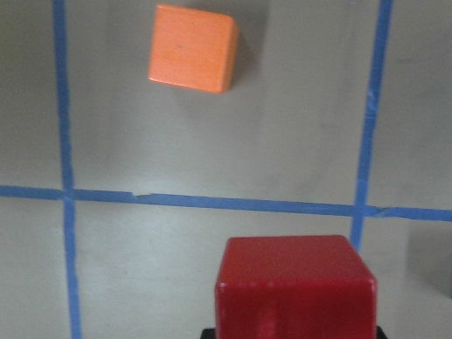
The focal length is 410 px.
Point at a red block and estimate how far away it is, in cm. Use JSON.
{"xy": [296, 294], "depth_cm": 12.7}
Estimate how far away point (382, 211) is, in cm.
33.9
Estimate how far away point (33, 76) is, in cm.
31.8
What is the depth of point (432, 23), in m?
0.298
